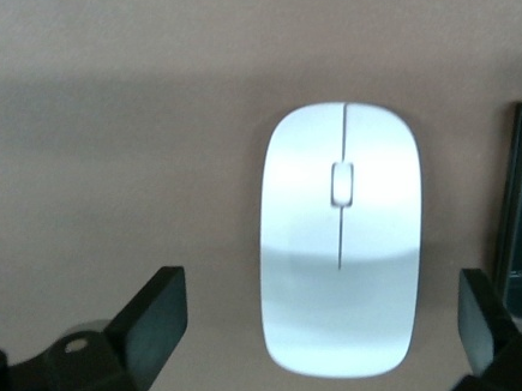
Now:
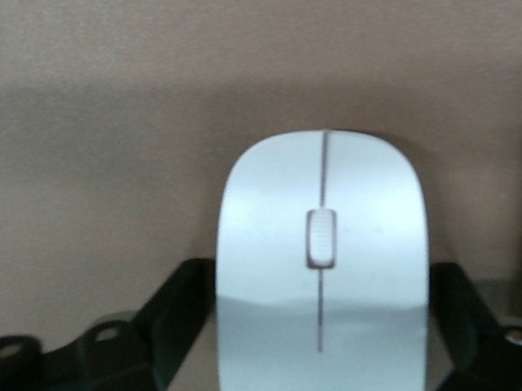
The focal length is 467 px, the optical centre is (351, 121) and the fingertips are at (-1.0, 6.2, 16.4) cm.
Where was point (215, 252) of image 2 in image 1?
[260, 196]
